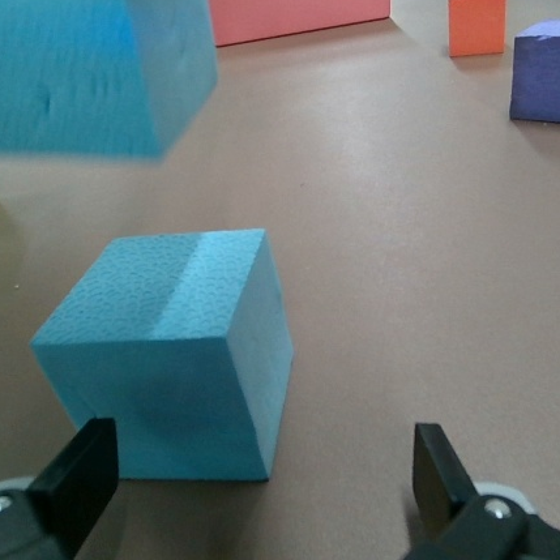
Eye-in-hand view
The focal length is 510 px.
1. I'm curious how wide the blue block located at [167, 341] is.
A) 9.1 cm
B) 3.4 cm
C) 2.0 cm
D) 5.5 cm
A
